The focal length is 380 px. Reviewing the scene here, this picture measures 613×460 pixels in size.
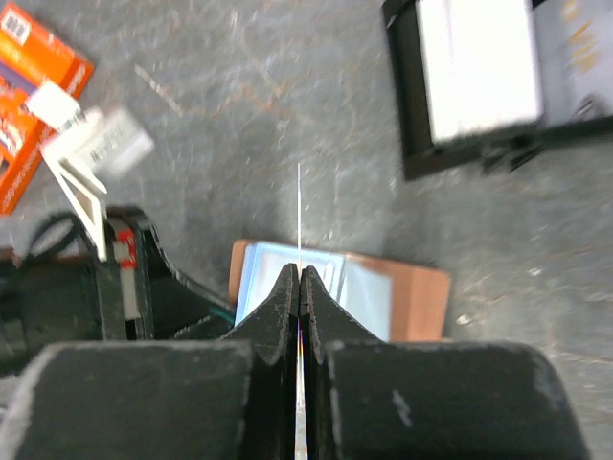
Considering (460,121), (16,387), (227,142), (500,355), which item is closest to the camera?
(500,355)

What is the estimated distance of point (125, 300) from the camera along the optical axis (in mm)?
193

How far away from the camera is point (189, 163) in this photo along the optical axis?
1.041 ft

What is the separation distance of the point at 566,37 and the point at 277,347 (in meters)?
0.261

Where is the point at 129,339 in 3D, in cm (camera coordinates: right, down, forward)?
(-9.6, 6.0, 20.5)

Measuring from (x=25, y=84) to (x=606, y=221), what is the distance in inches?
18.64

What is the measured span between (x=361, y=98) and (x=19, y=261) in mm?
238

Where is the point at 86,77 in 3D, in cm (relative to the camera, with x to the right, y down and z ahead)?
(-20.2, -14.3, 34.4)

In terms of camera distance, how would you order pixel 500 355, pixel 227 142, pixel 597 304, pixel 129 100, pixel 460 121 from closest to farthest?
pixel 500 355
pixel 460 121
pixel 597 304
pixel 227 142
pixel 129 100

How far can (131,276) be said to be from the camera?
0.632ft

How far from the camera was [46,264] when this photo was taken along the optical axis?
0.193 metres

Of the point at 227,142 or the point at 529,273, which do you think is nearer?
the point at 529,273

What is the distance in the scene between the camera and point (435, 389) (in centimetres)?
3.2

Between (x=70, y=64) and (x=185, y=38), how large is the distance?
10.4 cm

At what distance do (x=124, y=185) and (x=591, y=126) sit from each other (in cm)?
33.9

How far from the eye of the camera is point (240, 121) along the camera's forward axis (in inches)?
12.01

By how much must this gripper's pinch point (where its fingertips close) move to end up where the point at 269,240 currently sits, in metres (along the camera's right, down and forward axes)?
(-0.026, -0.011, 0.147)

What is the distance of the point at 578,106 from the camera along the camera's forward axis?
22.0 cm

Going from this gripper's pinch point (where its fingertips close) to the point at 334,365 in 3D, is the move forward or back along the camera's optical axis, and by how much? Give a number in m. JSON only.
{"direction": "back", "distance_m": 0.114}

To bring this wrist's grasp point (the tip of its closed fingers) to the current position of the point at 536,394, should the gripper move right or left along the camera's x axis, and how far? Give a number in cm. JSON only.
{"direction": "right", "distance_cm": 2.2}

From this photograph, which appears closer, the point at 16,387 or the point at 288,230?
the point at 288,230

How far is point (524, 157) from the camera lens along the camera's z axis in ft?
0.701

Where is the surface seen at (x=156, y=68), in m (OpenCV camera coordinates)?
(-0.131, -0.144, 0.328)

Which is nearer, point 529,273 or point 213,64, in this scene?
point 529,273

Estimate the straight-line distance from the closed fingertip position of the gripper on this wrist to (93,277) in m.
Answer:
0.109

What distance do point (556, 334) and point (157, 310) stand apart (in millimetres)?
253

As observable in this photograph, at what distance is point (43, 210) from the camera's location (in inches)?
14.19
